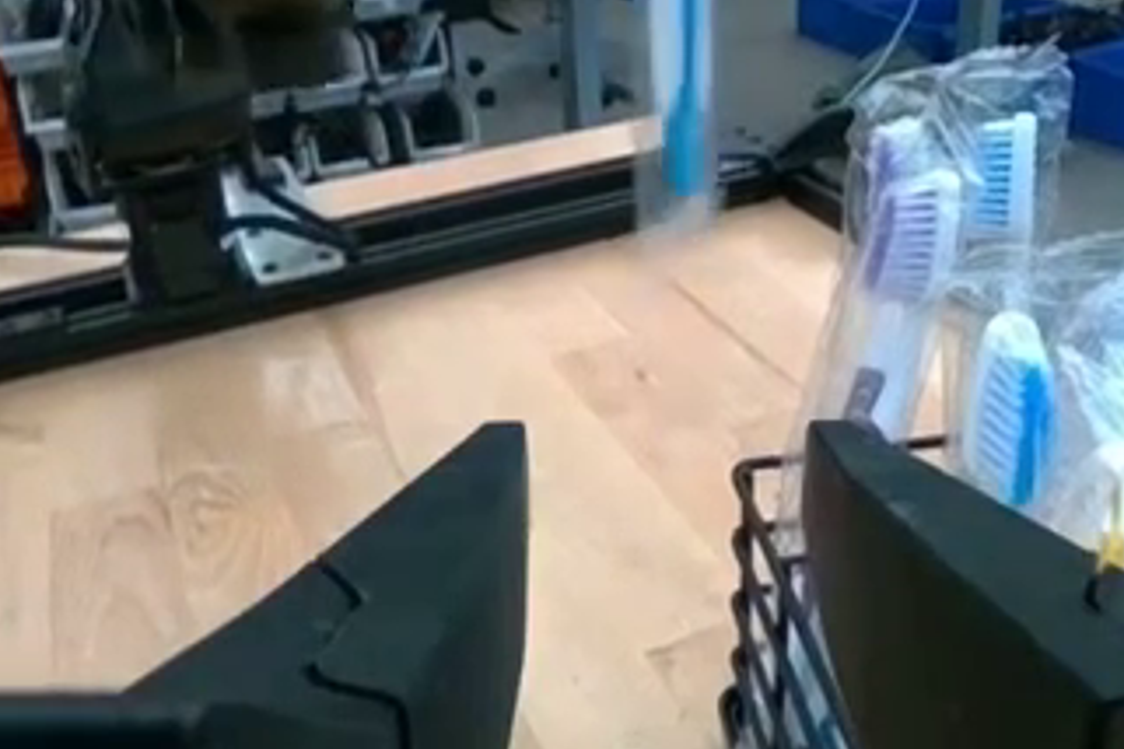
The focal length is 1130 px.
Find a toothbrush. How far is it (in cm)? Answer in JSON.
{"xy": [1006, 194], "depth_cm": 26.1}
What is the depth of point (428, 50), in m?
2.28
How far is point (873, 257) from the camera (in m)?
0.27
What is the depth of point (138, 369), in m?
0.57
